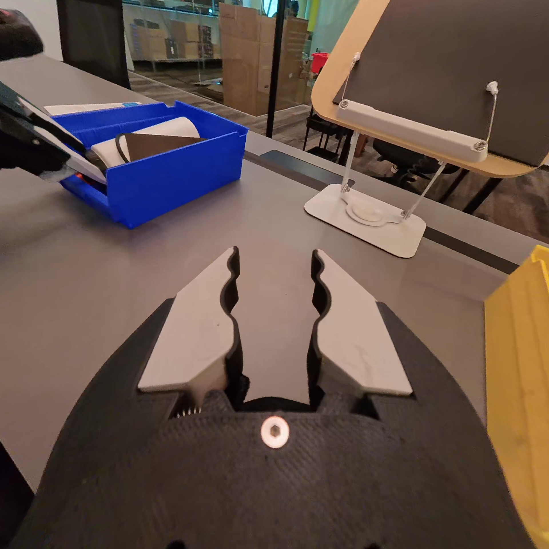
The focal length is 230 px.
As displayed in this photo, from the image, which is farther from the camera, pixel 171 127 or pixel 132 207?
pixel 171 127

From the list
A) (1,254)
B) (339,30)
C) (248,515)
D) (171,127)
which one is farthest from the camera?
(339,30)

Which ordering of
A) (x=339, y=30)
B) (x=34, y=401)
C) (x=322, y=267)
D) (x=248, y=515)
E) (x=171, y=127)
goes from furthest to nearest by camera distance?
1. (x=339, y=30)
2. (x=171, y=127)
3. (x=34, y=401)
4. (x=322, y=267)
5. (x=248, y=515)

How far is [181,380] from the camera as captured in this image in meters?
0.064

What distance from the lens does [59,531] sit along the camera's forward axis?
38 millimetres

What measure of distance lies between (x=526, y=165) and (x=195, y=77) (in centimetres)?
534.4

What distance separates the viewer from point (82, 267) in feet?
1.005

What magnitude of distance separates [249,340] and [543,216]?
3.297m

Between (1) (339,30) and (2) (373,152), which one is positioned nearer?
(2) (373,152)

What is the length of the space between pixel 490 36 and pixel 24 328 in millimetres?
673

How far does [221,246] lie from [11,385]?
0.266 metres

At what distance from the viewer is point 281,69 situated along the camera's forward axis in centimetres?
309.3

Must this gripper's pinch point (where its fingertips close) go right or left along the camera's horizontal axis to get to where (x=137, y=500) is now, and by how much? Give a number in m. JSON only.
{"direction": "left", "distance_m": 0.025}

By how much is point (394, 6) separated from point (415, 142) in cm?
22.6

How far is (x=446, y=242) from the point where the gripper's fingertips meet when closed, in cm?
45.3

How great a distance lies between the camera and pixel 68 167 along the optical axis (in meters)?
0.328

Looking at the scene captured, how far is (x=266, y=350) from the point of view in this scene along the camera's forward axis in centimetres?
26.2

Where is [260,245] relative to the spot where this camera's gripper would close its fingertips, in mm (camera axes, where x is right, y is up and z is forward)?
(-23, 33, 228)

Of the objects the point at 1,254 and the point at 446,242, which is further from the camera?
the point at 446,242

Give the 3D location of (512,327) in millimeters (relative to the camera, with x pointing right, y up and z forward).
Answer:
(277, -62, 269)

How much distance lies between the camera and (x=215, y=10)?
4.221m

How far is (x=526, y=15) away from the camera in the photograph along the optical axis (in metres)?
0.300

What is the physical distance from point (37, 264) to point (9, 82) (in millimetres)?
1035

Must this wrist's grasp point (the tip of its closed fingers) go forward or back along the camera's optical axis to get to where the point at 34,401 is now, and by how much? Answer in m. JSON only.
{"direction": "forward", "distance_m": 0.052}

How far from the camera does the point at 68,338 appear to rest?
244 mm

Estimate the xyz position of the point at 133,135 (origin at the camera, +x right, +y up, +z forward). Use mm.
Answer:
(-243, 239, 396)

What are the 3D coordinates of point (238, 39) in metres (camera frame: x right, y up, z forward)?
(-0.412, 2.699, 2.647)
